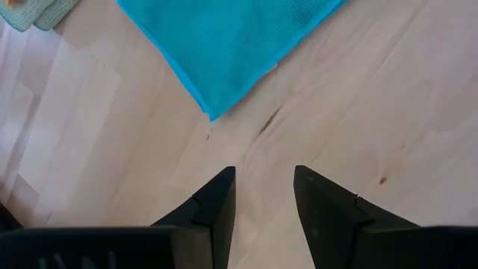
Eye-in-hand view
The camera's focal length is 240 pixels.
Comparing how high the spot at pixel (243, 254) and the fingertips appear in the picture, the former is lower.
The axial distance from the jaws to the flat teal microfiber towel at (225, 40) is 9.8 cm.
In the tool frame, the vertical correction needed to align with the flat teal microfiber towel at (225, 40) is 6.2 cm up.
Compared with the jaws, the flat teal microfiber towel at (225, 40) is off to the left.
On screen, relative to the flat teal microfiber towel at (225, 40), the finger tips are lower.
